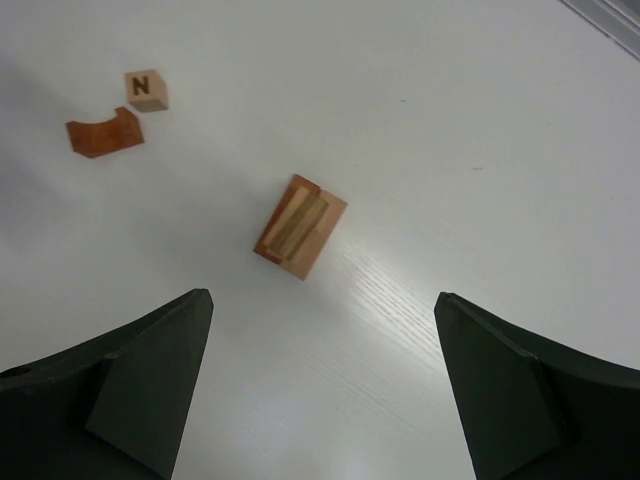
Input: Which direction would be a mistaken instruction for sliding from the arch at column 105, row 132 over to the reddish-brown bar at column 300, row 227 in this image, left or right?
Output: left
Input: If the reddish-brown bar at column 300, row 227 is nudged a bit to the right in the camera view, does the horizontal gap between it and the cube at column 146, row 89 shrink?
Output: no
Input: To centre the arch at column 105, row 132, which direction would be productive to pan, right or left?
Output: left
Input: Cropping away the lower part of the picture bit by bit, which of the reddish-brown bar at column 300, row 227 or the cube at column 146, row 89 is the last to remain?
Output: the cube
